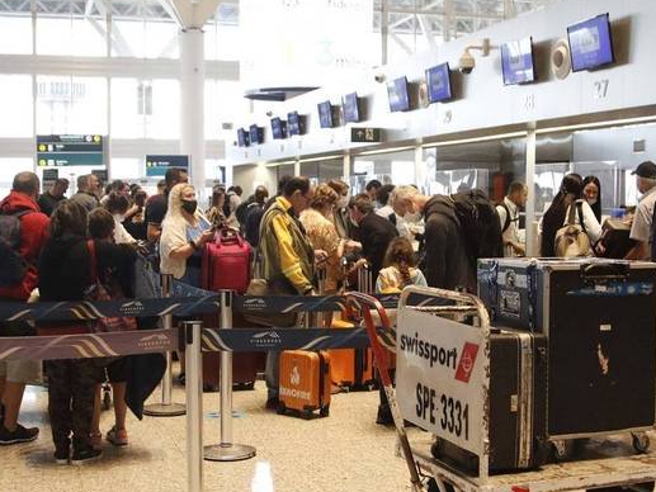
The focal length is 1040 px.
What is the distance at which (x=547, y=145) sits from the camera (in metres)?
16.0

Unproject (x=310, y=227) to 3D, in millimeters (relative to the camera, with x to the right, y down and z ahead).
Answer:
(-142, -148, 8375)

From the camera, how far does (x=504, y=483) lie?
3.50 metres

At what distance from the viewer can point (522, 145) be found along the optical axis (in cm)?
1552

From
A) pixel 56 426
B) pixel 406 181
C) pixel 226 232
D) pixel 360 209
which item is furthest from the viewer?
pixel 406 181

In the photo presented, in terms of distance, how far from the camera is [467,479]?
3.57 m

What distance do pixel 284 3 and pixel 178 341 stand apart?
18350mm

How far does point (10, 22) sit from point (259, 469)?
3031 centimetres

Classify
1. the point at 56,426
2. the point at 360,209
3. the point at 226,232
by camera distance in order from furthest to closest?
the point at 360,209 → the point at 226,232 → the point at 56,426

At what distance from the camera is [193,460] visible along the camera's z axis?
500cm

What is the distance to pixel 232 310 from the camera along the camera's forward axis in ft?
23.9

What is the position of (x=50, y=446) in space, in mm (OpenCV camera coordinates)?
(-1732, 1255, 6603)

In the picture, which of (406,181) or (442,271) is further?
(406,181)

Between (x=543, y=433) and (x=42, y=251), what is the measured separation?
145 inches

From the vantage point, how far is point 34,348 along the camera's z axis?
5037 mm

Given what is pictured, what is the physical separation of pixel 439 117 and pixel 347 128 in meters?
4.42

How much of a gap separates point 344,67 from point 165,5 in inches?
184

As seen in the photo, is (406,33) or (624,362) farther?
(406,33)

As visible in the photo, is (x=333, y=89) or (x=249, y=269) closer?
(x=249, y=269)

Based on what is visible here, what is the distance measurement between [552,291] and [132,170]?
32301 millimetres

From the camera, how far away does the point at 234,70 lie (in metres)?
34.7

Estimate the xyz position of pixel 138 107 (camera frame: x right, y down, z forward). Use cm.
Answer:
(-612, -450, 3405)

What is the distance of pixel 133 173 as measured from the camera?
1384 inches
